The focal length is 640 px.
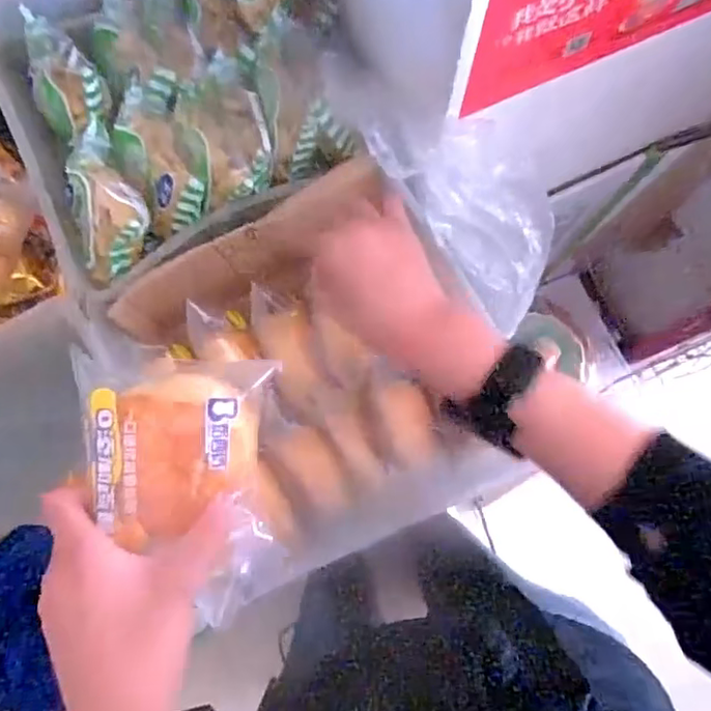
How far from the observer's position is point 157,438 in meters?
0.34

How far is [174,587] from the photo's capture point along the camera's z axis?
336 mm

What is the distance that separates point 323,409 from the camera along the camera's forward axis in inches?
21.95

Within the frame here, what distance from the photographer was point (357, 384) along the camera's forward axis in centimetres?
55.6

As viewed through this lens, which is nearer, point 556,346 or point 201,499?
point 201,499

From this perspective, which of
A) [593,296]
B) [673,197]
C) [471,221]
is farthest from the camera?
[593,296]

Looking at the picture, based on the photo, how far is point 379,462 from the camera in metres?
0.56

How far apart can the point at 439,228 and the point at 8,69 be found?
0.43 meters

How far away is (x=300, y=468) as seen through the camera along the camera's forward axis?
0.56m

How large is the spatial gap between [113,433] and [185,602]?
3.80 inches

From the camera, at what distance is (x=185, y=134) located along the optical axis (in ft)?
1.83

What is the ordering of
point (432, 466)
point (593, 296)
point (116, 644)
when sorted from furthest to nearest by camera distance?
1. point (593, 296)
2. point (432, 466)
3. point (116, 644)

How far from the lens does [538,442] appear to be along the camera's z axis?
1.212 ft

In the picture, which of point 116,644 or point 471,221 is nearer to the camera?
point 116,644

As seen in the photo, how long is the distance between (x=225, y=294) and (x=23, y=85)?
0.926 ft

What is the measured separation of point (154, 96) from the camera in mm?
566

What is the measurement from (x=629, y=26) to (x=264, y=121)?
294mm

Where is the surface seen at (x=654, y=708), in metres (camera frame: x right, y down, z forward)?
(0.181, 0.214, 0.387)

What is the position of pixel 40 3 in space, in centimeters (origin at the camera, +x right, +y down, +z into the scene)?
(-28.6, -31.9, 58.0)

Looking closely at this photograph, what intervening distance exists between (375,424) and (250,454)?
20.5cm

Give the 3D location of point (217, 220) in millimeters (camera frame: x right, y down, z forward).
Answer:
(-122, -119, 563)

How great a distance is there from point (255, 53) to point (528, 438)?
0.42 meters

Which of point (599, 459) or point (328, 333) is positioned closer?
point (599, 459)
